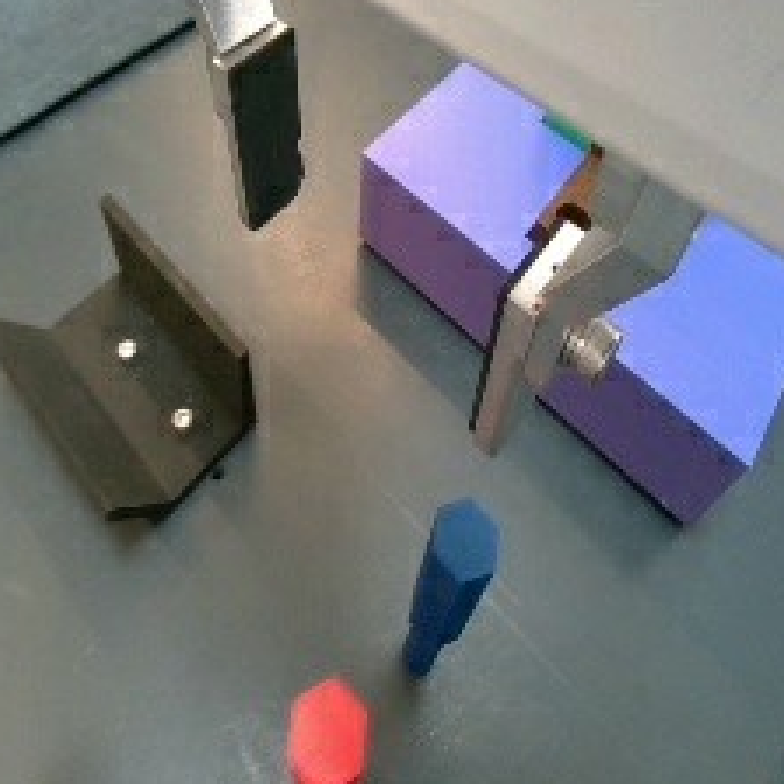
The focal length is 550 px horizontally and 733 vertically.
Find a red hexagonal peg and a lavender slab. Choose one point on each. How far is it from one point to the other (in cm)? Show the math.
Red hexagonal peg: pixel (330, 729), depth ≈ 14.7 cm
Lavender slab: pixel (453, 190), depth ≈ 30.8 cm
Offset in the image plane ≈ 17.1 cm
Depth offset = 30.8 - 14.7 = 16.1 cm
Distance = √(offset in the image plane² + depth offset²) = √(17.1² + 16.1²) = 23.5 cm
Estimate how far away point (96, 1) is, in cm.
42.3
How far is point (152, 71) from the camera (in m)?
0.439
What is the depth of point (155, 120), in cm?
41.2
